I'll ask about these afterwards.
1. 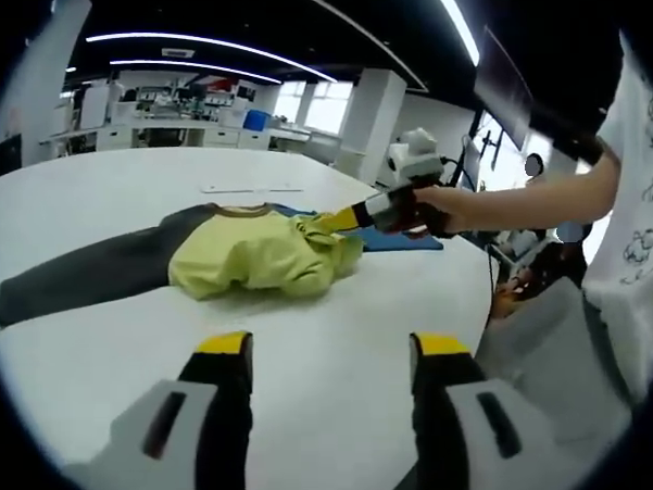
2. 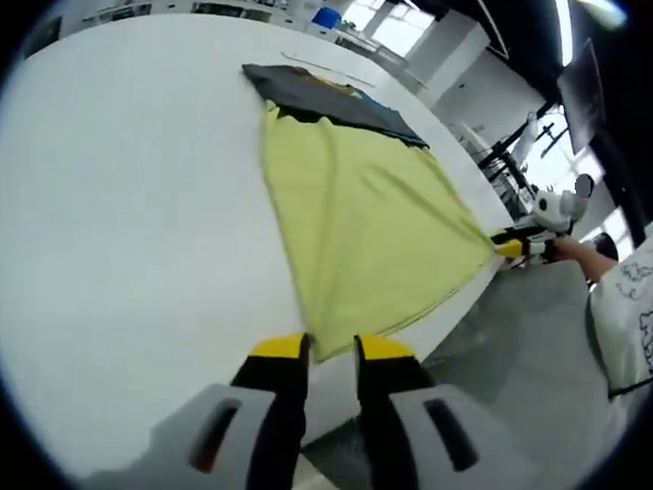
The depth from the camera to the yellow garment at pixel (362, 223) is 0.20 m.
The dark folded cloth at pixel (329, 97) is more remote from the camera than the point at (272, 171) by 0.13 m.
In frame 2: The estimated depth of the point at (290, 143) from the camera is 0.21 m.
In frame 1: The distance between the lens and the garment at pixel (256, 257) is 0.24 m.
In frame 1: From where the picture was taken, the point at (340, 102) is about 5.17 m away.
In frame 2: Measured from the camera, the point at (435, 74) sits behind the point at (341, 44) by 0.63 m.
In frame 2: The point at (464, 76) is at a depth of 3.31 m.
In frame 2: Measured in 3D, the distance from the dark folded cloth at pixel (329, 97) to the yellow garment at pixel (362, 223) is 0.24 m.
